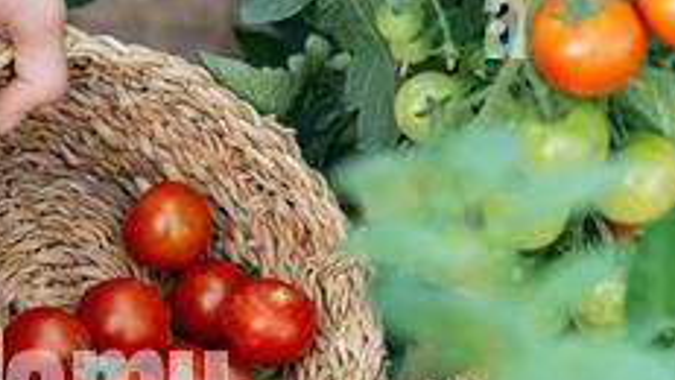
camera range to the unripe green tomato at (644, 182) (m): 1.14
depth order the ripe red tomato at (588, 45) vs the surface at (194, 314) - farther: surface at (194, 314)
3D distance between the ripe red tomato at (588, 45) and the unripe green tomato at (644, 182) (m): 0.08
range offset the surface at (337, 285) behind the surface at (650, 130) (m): 0.18
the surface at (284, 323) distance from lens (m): 1.35
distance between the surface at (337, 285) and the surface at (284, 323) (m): 0.04
